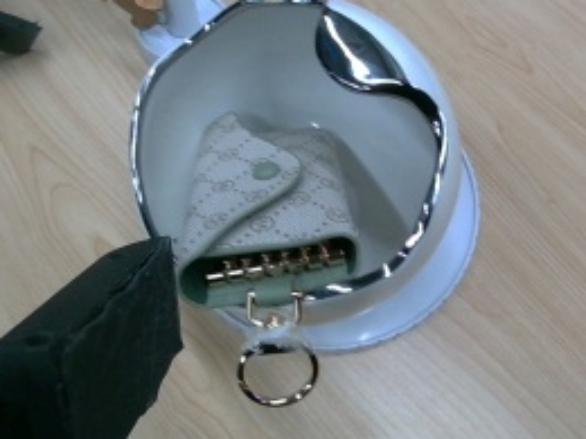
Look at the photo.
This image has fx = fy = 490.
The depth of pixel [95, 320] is 68 millimetres.
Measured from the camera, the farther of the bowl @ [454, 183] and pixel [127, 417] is the bowl @ [454, 183].
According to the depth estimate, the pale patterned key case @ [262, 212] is 181 millimetres from the camera.
